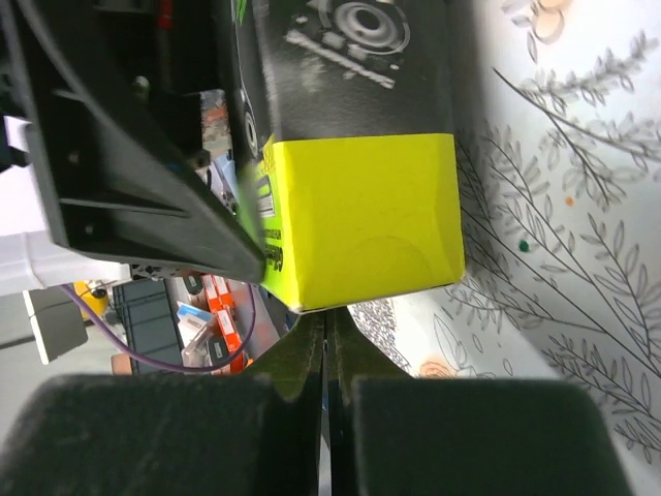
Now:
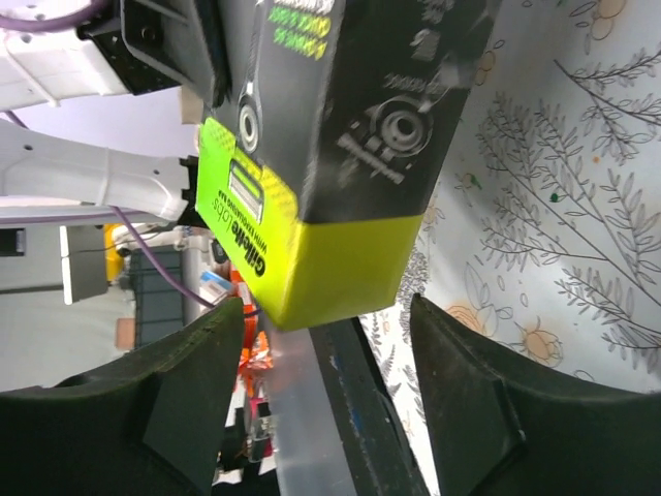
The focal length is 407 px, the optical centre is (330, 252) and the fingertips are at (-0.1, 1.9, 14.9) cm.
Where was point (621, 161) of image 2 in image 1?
[604, 205]
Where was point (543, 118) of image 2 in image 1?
[493, 144]
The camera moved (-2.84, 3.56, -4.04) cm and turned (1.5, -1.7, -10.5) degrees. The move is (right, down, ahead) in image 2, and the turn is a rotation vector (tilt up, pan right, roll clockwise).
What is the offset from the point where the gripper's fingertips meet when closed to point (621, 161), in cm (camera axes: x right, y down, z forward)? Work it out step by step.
Match in image 1: (604, 205)
Lens distortion: small
Without the rotation = (604, 205) rotated by (-1.5, 1.7, 10.5) degrees = (625, 268)
Disparity in y = 268 − 161 = 107 px
Pixels from centre = 268 − 252 = 16 px
Depth = (focal length × move down − pixels from centre × move ahead) ÷ disparity = (407 × 3.56 − 16 × (-4.04)) ÷ 107 = (1448.92 − (-64.64)) ÷ 107 = 1513.56 ÷ 107 = 14.1 cm
Right of the camera = (x − centre x) × depth ÷ focal length = (621 − 330) × 14.1 ÷ 407 = 10.1 cm
Down from the camera = (y − centre y) × depth ÷ focal length = (161 − 252) × 14.1 ÷ 407 = -3.2 cm
From the fingertips = (right, down, depth) − fingertips = (10.1, -3.2, 14.1) − (-0.1, 1.9, 14.9) = (10.2, -5.1, -0.8) cm
If I closed now, would that point be between the fingertips? no
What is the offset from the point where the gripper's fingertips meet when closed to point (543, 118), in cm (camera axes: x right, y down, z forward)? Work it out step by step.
Match in image 1: (493, 144)
Lens distortion: small
Without the rotation = (493, 144) rotated by (-1.5, 1.7, 10.5) degrees = (522, 187)
Disparity in y = 187 − 118 = 69 px
Pixels from centre = 187 − 252 = -65 px
Depth = (focal length × move down − pixels from centre × move ahead) ÷ disparity = (407 × 3.56 − (-65) × (-4.04)) ÷ 69 = (1448.92 − 262.6) ÷ 69 = 1186.32 ÷ 69 = 17.2 cm
Right of the camera = (x − centre x) × depth ÷ focal length = (543 − 330) × 17.2 ÷ 407 = 9.0 cm
Down from the camera = (y − centre y) × depth ÷ focal length = (118 − 252) × 17.2 ÷ 407 = -5.7 cm
From the fingertips = (right, down, depth) − fingertips = (9.0, -5.7, 17.2) − (-0.1, 1.9, 14.9) = (9.1, -7.6, 2.3) cm
If I closed now, would that point be between the fingertips? no
